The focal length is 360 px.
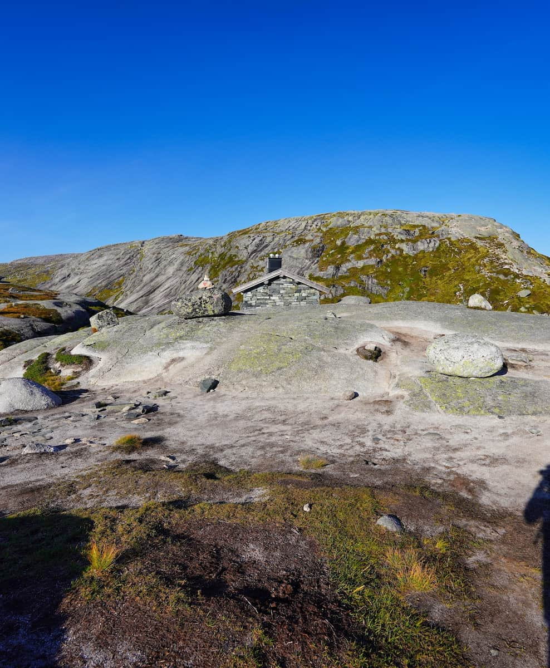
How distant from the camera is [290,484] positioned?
1043 cm

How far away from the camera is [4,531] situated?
313 inches

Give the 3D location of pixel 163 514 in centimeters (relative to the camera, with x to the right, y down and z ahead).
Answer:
(-265, 429, 858)

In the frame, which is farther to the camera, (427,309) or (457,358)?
(427,309)

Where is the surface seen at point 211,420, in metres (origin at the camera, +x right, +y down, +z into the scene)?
(-3.10, 4.18, 17.50)

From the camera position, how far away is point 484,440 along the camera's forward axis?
13.8 m

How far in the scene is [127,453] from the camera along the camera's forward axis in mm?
13234

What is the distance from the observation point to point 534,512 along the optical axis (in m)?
9.07

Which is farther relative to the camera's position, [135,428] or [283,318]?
[283,318]

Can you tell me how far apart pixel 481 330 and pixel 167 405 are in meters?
24.3

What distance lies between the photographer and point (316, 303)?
46000 mm

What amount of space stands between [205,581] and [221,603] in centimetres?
63

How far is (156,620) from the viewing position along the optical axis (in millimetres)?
5410

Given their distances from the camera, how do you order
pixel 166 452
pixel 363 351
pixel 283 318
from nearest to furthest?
pixel 166 452 → pixel 363 351 → pixel 283 318

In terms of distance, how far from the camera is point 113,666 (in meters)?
4.73

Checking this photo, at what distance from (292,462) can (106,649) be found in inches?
319

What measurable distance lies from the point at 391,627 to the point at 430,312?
30.7 meters

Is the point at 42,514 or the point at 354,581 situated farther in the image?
the point at 42,514

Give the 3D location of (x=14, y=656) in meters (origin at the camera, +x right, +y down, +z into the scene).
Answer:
(-3.44, 4.27, 4.76)

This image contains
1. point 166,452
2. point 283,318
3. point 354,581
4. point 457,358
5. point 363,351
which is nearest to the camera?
point 354,581

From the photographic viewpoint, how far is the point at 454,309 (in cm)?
3412

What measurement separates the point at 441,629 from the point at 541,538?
4.05m

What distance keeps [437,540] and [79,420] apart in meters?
16.4
